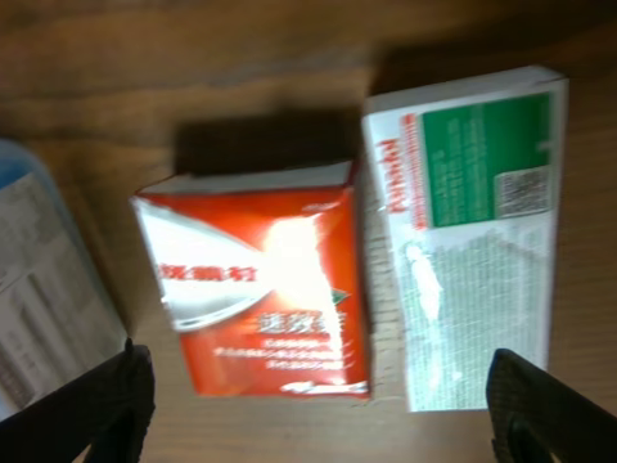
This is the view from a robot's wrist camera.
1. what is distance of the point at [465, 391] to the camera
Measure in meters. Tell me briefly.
0.153 m.
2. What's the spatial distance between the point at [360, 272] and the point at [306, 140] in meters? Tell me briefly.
~0.049 m
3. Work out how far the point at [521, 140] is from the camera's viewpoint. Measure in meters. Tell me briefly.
Maybe 0.109 m.
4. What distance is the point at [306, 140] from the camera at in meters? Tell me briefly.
Around 0.145 m.
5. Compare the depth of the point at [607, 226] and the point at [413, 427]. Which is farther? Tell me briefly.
The point at [413, 427], it's more distant.
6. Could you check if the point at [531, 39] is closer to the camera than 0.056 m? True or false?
False.
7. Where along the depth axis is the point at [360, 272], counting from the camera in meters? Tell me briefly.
Somewhere near 0.136 m.
